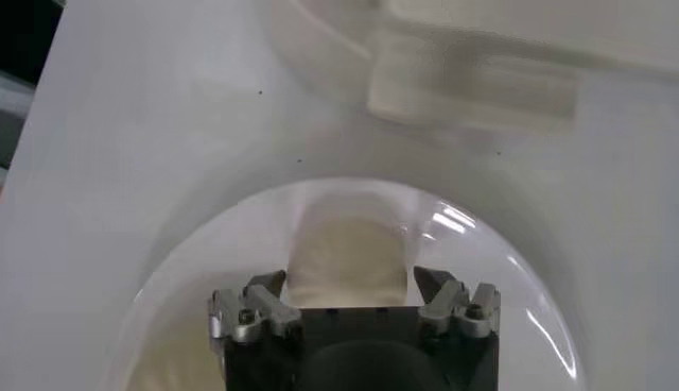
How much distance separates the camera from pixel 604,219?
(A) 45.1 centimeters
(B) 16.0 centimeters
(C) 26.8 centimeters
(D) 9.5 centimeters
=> C
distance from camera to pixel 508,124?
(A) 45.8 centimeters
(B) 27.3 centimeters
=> B
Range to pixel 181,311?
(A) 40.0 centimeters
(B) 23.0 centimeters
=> B
